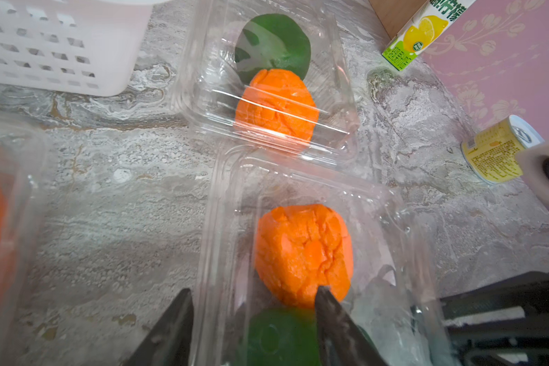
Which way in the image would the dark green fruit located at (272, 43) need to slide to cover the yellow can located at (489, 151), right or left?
right
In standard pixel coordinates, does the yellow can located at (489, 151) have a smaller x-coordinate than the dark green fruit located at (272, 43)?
no
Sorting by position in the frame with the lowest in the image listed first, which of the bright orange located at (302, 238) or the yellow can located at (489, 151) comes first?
the bright orange
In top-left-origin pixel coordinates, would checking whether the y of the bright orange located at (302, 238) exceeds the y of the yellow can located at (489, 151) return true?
yes
